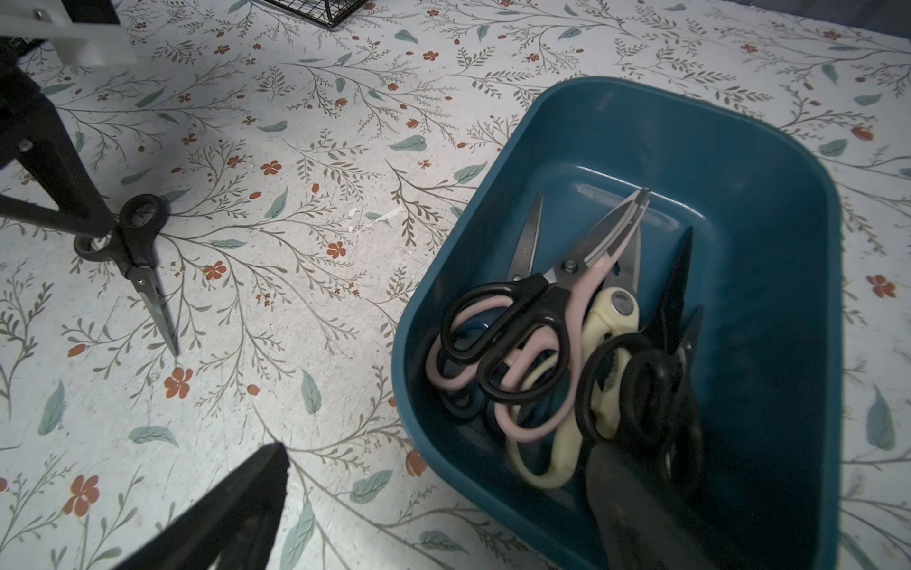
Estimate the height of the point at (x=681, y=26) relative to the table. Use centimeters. 0.0 cm
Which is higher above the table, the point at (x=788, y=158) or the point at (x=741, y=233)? the point at (x=788, y=158)
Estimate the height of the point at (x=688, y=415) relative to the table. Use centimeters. 2.4 cm
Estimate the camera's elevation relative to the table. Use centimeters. 20.3 cm
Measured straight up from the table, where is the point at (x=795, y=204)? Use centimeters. 5.5 cm
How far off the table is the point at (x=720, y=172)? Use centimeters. 3.9 cm
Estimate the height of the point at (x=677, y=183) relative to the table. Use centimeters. 2.1 cm
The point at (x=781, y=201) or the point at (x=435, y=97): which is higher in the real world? the point at (x=781, y=201)
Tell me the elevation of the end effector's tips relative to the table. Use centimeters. 9.5 cm
